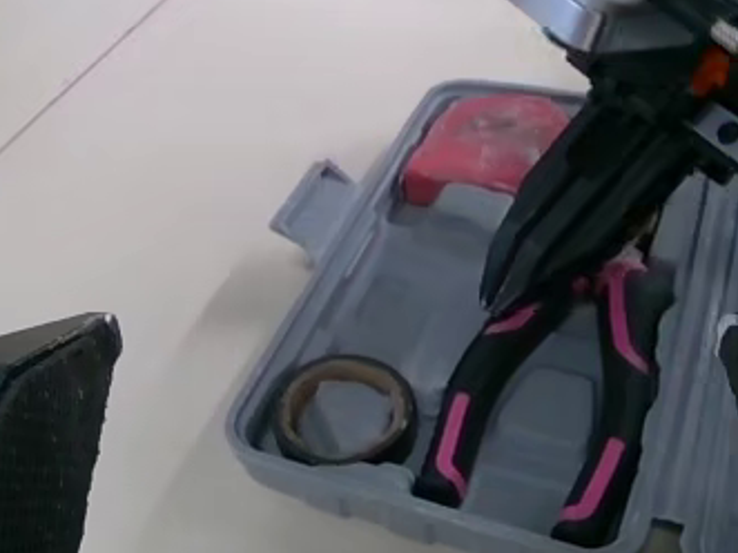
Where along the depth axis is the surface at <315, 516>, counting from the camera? It's 245 millimetres away.
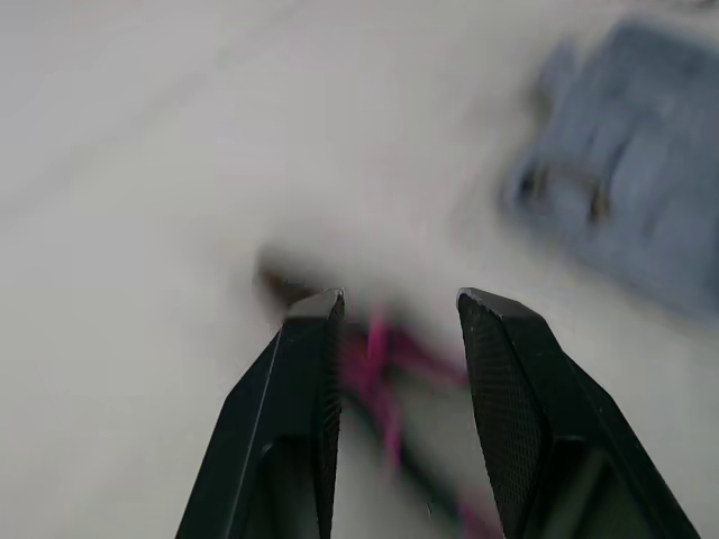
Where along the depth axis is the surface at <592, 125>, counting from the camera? It's 246 millimetres away.
